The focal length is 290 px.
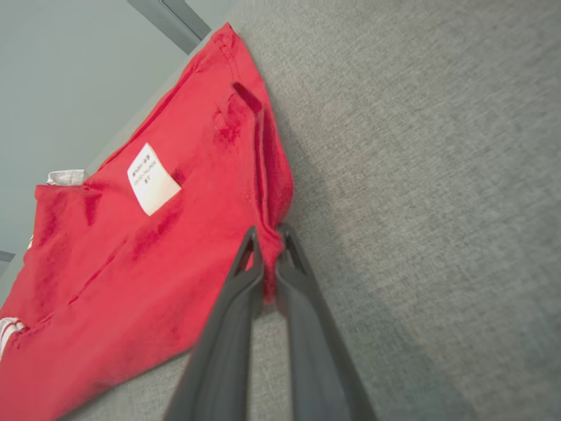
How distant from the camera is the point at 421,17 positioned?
0.411ft

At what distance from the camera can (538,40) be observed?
0.097 m

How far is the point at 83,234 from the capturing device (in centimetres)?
22.7

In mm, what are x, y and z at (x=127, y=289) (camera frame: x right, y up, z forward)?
(-89, -46, 160)

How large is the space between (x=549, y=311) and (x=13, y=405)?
0.299 meters

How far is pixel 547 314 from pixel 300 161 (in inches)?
3.83

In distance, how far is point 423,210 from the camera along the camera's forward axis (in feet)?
0.327

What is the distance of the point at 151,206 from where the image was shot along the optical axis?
0.547ft

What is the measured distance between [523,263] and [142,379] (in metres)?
0.167

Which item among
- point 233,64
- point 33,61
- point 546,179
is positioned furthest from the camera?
point 33,61

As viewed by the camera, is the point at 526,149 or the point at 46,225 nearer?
the point at 526,149

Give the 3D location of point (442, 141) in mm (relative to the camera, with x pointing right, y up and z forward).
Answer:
(56, 24, 104)

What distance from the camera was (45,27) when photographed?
45.4cm

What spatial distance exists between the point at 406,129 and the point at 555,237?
0.056 metres

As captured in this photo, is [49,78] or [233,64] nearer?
[233,64]

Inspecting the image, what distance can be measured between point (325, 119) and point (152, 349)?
0.137 m

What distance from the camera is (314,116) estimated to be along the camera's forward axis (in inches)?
5.49

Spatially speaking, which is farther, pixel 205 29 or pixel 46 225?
pixel 205 29

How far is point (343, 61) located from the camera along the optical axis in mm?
142

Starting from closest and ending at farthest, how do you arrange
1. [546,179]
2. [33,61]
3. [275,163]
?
[546,179]
[275,163]
[33,61]

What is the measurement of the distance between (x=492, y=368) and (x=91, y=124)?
761 millimetres

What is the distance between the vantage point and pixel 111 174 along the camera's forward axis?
228 millimetres

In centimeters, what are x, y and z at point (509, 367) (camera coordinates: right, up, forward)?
(6.0, -4.1, 7.7)
